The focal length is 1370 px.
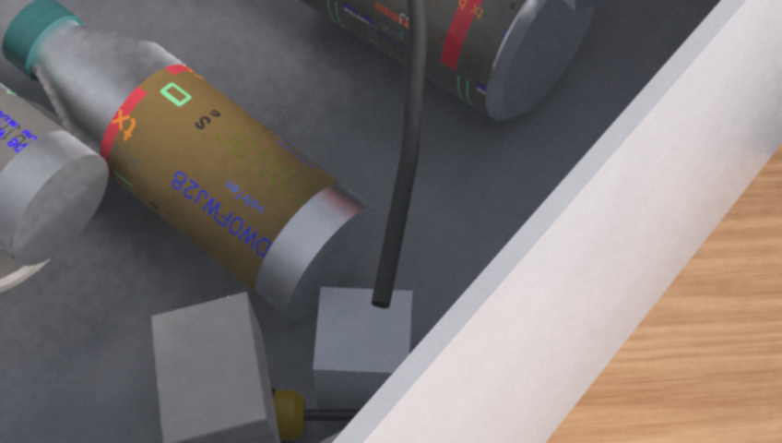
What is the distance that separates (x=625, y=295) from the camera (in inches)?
18.28

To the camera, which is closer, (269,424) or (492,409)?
(492,409)

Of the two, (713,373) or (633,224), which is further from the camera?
(713,373)

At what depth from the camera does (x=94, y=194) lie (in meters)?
0.50

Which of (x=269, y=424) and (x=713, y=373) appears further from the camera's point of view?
(x=713, y=373)

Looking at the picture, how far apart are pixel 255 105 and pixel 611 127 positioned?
24.5 centimetres

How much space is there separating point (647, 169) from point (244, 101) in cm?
22.8

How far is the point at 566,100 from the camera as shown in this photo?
57.0 centimetres

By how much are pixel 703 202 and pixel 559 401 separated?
0.09 meters

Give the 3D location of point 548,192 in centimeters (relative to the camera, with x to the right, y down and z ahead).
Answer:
(6.2, -1.2, 54.5)

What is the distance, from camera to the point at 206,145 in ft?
1.59

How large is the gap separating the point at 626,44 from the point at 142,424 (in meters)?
0.26

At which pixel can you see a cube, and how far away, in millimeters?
(358, 345), 472 millimeters

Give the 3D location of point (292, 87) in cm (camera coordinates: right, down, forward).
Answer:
(-4.1, -5.6, 57.5)

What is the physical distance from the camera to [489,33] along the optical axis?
51.0cm

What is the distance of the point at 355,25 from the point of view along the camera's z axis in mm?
552

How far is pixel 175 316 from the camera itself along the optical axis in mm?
471

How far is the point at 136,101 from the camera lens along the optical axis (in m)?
0.49
